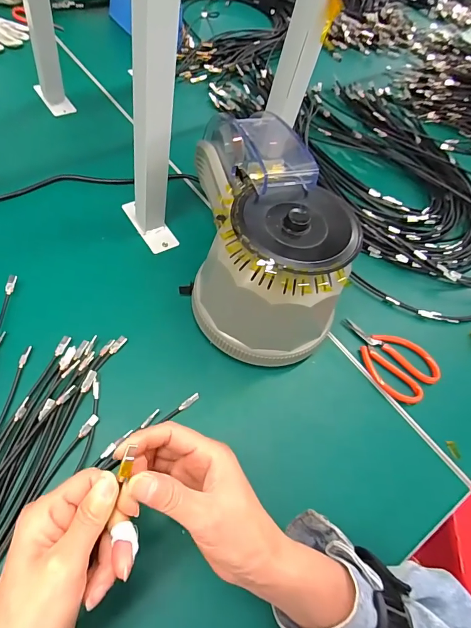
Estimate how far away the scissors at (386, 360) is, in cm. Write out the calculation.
Edge pixels: (341, 322), (424, 396)
Real size parallel to the image plane ≈ 12.7 cm
Size in pixels = √((424 − 341)² + (396 − 322)²) = 111 px
Focal length ≈ 380 px
Depth = focal length × real size ÷ size in pixels = 380 × 12.7 ÷ 111 = 43.5 cm
